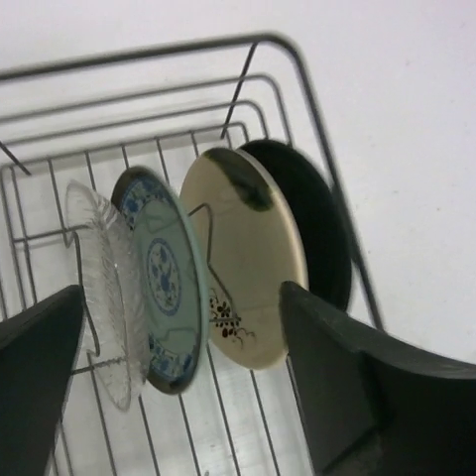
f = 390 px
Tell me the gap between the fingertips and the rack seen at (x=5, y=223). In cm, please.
24.3 centimeters
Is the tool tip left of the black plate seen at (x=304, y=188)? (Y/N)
Y
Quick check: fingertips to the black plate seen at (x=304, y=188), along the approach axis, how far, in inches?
3.4 inches
